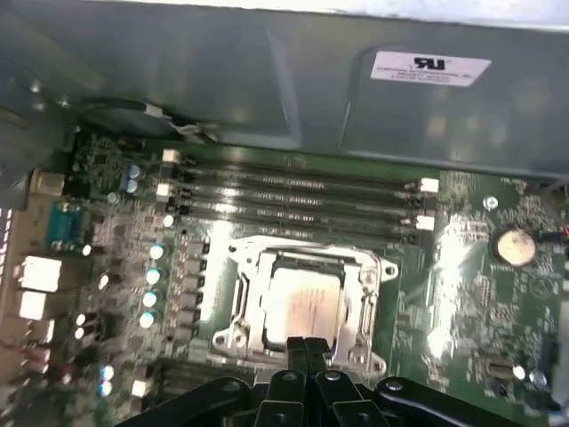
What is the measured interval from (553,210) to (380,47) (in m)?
0.173

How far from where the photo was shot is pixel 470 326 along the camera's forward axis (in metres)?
0.203

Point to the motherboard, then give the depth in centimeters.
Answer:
(470, 294), 20.4 centimeters

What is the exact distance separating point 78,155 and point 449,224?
0.236 m

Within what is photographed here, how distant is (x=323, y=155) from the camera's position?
21.6cm

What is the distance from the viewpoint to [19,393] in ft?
0.672

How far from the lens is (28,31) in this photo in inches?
4.62

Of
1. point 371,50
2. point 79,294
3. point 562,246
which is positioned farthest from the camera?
point 79,294

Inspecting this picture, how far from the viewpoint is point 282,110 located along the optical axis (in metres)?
0.158

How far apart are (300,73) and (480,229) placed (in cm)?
15.1

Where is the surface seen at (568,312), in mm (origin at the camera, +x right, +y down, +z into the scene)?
(163, 54, 198)

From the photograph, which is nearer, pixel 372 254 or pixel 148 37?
pixel 148 37

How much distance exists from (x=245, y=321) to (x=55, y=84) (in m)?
0.156

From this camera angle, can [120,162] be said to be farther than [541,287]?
Yes

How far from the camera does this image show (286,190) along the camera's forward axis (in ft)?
0.707

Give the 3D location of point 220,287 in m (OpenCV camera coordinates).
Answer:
(-0.039, 0.043, 0.218)

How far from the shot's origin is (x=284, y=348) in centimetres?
20.5

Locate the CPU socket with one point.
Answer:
(302,302)

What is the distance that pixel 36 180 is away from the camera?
0.670ft
